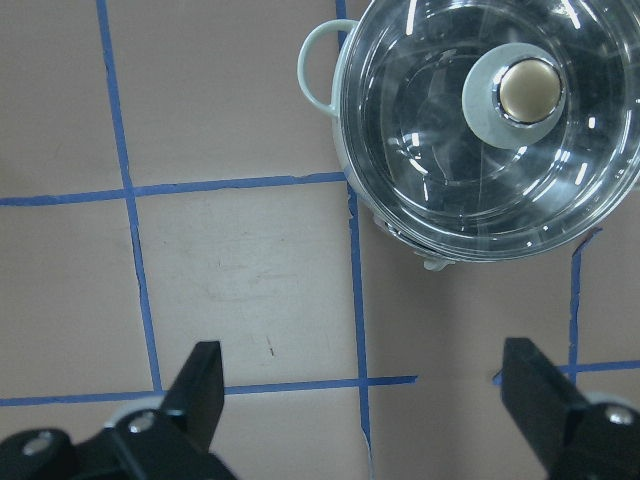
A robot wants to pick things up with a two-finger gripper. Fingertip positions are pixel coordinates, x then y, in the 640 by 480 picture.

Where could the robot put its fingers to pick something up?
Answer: [[486, 33], [525, 161]]

